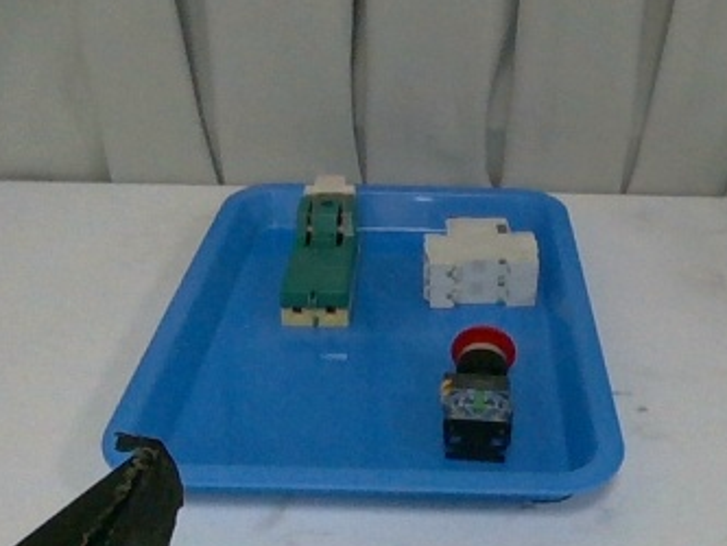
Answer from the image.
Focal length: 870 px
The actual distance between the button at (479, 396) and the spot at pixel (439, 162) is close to 12.2 inches.
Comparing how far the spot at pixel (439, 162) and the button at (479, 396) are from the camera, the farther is the spot at pixel (439, 162).
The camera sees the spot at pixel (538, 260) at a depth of 24.7 inches.
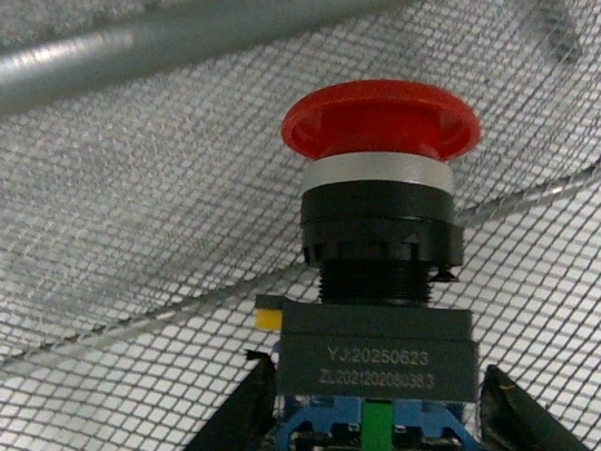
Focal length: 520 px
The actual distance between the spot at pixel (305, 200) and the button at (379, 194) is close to 0.6 inches.
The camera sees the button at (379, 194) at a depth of 3.3 inches.
